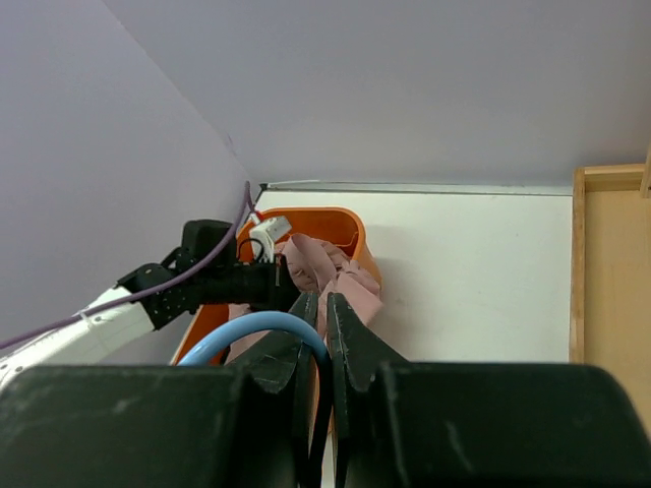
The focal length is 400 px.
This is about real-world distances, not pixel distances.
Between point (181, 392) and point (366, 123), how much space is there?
2.668ft

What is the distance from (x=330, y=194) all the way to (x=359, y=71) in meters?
0.348

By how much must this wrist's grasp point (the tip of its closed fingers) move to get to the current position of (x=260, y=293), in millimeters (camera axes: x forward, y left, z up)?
(438, 89, -55)

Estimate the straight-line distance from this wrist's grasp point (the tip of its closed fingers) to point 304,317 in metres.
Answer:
0.035

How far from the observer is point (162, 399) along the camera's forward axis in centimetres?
3.2

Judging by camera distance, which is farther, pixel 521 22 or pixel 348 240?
pixel 348 240

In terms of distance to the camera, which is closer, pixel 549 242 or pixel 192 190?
pixel 549 242

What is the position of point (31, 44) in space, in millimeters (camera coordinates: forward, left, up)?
(664, 491, 333)

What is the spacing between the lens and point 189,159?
957 mm

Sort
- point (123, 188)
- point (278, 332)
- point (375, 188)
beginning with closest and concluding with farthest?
point (278, 332) → point (123, 188) → point (375, 188)

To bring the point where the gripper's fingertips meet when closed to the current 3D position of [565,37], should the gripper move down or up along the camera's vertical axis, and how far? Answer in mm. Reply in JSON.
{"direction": "up", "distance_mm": 291}

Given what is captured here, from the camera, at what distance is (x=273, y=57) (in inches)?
29.14

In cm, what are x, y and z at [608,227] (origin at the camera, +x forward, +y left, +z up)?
(64.4, -46.4, 2.5)

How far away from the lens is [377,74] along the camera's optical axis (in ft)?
2.258

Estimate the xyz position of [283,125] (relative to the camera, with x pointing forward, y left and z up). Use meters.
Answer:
(0.899, 0.091, 0.263)

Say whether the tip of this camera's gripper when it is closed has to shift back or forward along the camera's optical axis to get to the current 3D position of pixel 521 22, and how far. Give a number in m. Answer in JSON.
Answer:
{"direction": "forward", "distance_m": 0.380}

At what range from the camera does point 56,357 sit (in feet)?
1.413

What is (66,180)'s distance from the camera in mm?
727

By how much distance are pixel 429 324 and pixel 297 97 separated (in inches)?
20.05

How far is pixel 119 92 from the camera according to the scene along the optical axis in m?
0.799

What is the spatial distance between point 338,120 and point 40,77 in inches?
21.12

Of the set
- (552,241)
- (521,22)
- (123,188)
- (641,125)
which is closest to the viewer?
(521,22)

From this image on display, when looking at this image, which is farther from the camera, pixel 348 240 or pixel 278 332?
pixel 348 240

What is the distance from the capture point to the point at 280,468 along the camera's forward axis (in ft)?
0.198

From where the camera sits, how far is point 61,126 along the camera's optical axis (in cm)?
71.2

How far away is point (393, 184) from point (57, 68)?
691mm

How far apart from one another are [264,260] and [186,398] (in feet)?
1.898
